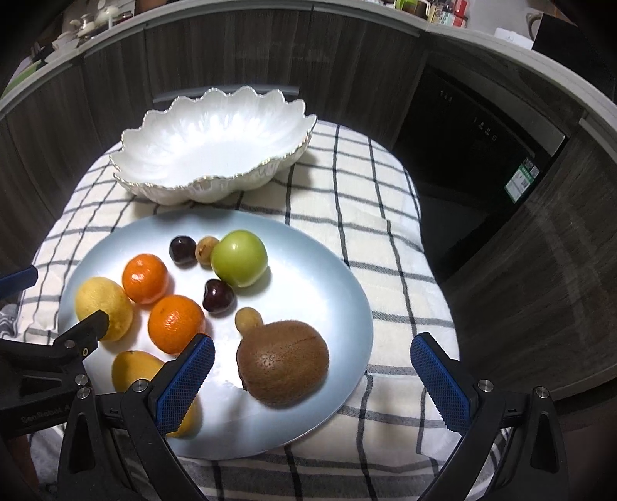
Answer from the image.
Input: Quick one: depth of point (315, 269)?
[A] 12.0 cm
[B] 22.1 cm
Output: [B]
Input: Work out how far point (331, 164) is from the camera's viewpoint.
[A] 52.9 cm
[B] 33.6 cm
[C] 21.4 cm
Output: [B]
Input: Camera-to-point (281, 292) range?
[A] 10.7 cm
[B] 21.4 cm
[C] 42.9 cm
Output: [B]
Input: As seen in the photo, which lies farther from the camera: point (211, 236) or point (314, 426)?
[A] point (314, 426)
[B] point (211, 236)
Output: [B]
